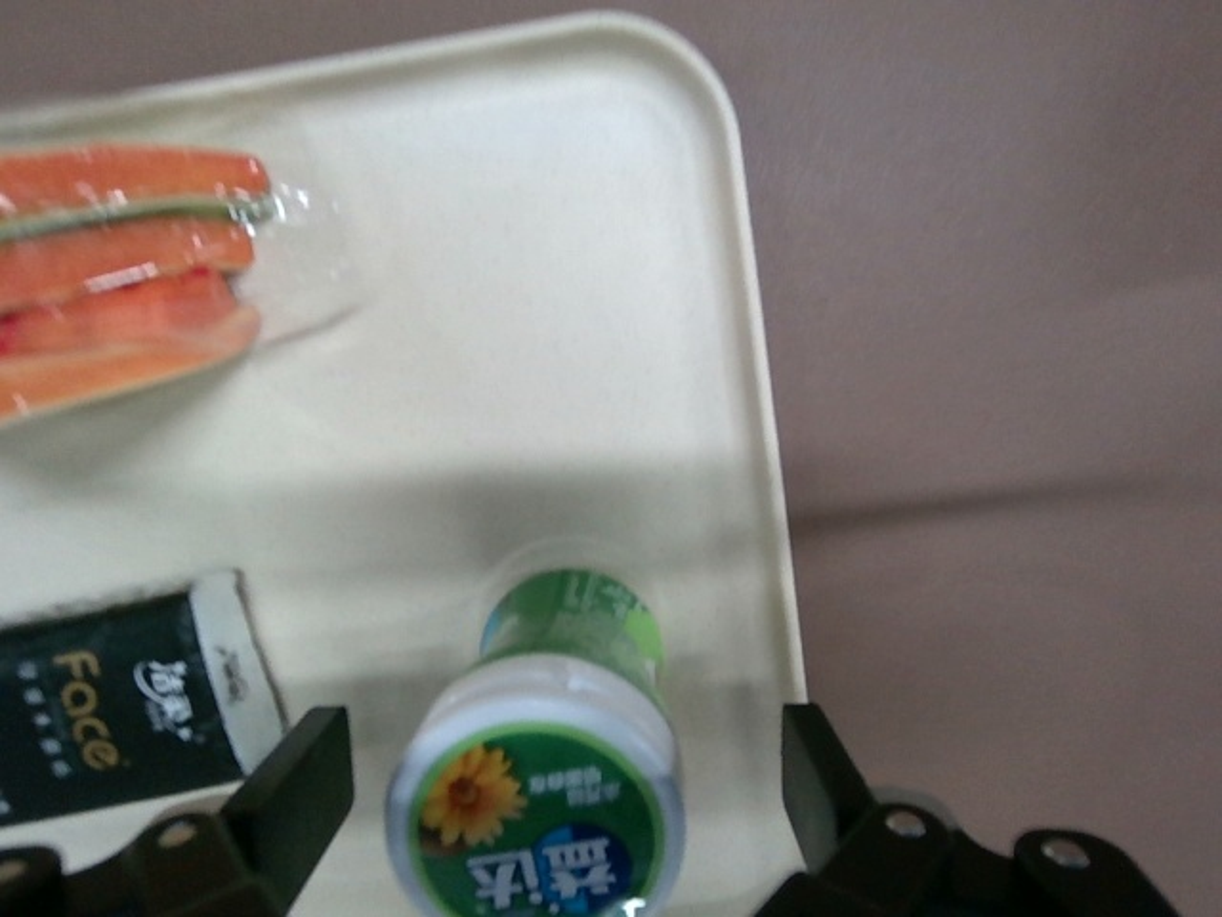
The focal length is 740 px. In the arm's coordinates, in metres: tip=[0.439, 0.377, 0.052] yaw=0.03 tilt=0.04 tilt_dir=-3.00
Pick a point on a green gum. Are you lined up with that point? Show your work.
Green gum: pixel (545, 767)
Where the gripper would land: (573, 712)
Gap right in the image ≈ -0.002 m
Gap up in the image ≈ 0.003 m
Image right, in the arm's axes = (cos(yaw), sin(yaw)) = (cos(0.03), sin(0.03)) = (1.000, 0.030)
Image up, in the arm's axes = (-sin(yaw), cos(yaw)) = (-0.030, 1.000)
Move = gap right × image right + gap up × image up = -0.002 × (1.000, 0.030) + 0.003 × (-0.030, 1.000) = (-0.002, 0.003) m
Target = tip + move = (0.439, 0.377) + (-0.002, 0.003) = (0.437, 0.380) m
Length of the move = √((-0.002)² + 0.003²) = 0.004 m
Lined up (within 0.02 m)? 0.004 < 0.02, so yes
